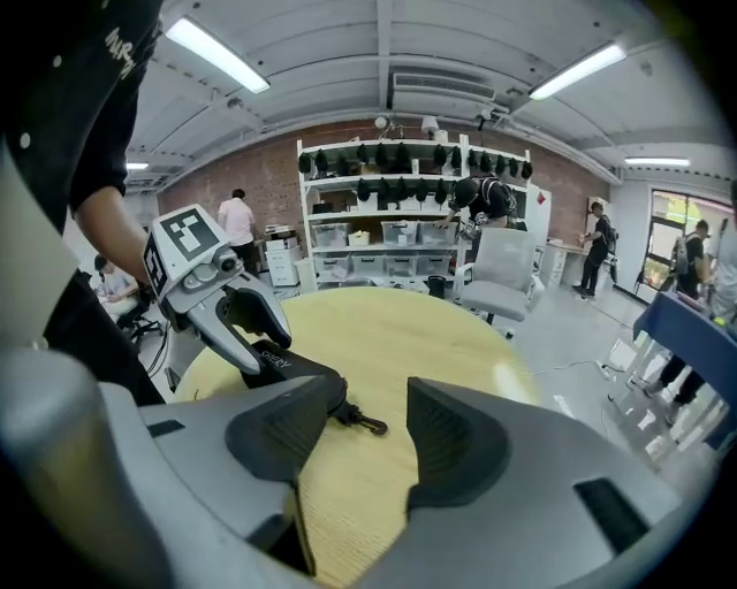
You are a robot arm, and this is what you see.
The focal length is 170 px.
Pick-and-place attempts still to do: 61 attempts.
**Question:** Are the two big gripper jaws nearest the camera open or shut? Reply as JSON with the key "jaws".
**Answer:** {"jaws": "open"}

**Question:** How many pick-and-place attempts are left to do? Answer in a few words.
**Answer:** 61 attempts

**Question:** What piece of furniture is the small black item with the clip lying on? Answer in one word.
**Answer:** Table

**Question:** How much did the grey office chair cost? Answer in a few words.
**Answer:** Can't tell from the photo

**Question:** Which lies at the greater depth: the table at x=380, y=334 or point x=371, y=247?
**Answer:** point x=371, y=247

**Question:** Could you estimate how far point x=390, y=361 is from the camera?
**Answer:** approximately 26.2 centimetres

